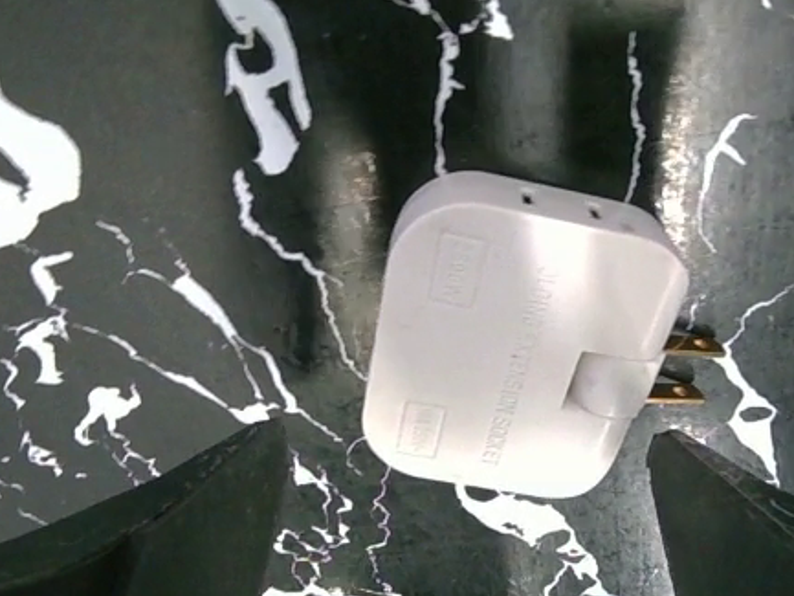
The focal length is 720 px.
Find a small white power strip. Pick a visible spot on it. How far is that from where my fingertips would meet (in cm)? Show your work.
Where the fingertips would meet: at (472, 437), depth ≈ 14.9 cm
Small white power strip: at (534, 296), depth ≈ 13.0 cm
Forward = object depth − fingertip depth = 13.0 − 14.9 = -1.9 cm
Right of the fingertips ≈ 1.2 cm
Down from the fingertips ≈ -2.8 cm
Distance = √(forward² + right² + down²) = √((-1.9)² + 1.2² + (-2.8)²) = 3.6 cm
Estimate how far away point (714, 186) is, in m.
0.136
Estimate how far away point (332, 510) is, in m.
0.184
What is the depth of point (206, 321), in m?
0.153
